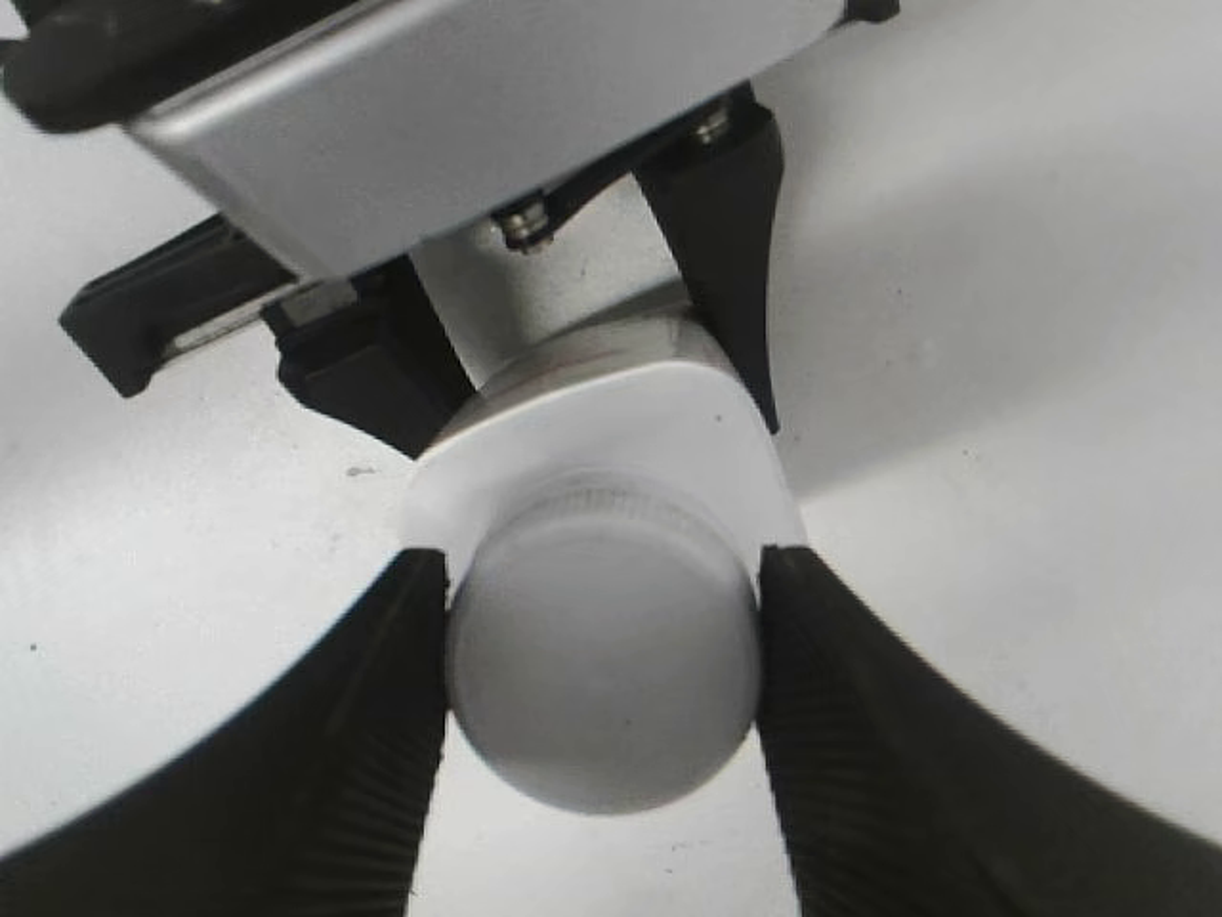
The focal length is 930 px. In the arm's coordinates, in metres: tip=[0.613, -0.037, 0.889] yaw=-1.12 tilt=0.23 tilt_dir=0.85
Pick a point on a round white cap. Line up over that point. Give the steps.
Round white cap: at (602, 660)
Where the gripper would land: (606, 620)
Offset right in the picture ~ 0.000 m
Offset up in the picture ~ 0.002 m
Picture right, in the arm's axes = (cos(yaw), sin(yaw)) = (cos(-1.12), sin(-1.12)) = (0.436, -0.900)
Picture up, in the arm's axes = (-sin(yaw), cos(yaw)) = (0.900, 0.436)
Move = offset right * picture right + offset up * picture up = 0.000 * (0.436, -0.900) + 0.002 * (0.900, 0.436) = (0.002, 0.001) m
New position = tip + move = (0.613, -0.037) + (0.002, 0.001) = (0.615, -0.036) m
Length of the move = sqrt(0.002**2 + 0.001**2) = 0.002 m
Lined up before moving (within 0.02 m)? 0.002 < 0.02, so yes
